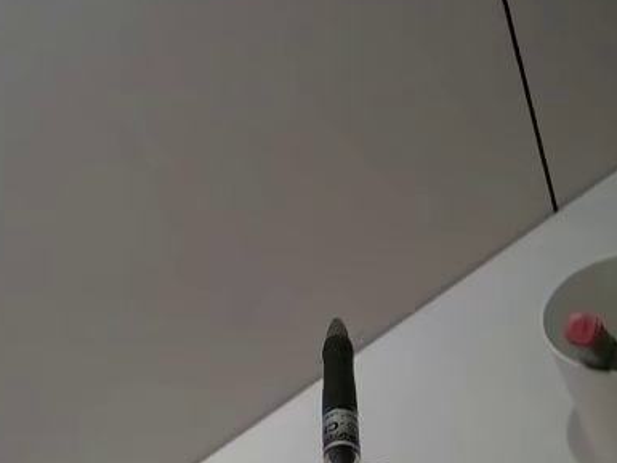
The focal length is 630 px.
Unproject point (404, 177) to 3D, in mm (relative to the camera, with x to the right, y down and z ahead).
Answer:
(76, -42, 502)

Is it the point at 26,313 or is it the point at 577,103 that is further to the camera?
the point at 577,103

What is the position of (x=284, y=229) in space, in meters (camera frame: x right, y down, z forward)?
(-0.018, 0.000, 0.471)

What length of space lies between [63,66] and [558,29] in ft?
1.239

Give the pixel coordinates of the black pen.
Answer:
[340, 412]

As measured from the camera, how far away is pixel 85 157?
396 mm

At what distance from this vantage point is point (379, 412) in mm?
421

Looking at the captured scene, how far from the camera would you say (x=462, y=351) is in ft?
1.434

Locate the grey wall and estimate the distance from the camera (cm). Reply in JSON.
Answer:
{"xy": [120, 143], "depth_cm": 40.2}

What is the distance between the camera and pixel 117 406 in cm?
46.2

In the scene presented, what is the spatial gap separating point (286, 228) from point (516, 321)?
7.07 inches

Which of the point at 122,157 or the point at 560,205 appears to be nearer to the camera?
the point at 122,157

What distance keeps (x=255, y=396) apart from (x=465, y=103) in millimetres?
289

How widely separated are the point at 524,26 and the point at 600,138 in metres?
0.144

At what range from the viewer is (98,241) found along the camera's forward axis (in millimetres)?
416

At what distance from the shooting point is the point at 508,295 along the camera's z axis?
0.466 metres

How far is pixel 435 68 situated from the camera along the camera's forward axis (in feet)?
1.574

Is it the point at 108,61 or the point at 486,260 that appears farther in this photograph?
the point at 486,260

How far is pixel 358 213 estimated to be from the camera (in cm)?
49.5
